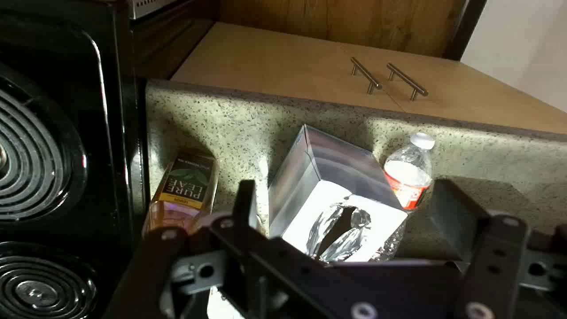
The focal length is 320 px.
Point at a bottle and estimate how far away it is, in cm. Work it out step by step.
Pixel: (408, 163)
Edges: (384, 169), (431, 173)
Span in the image = √((431 - 384)² + (173 - 169)²) = 47 px
True span ≈ 6.1 cm
Distance from the camera = focal length × true span / span in the image = 320 × 6.1 / 47 = 41.5 cm
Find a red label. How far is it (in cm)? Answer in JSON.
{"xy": [408, 193], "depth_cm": 42.2}
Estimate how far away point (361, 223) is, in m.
0.347
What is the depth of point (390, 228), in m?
0.355
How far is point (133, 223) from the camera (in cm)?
42.8
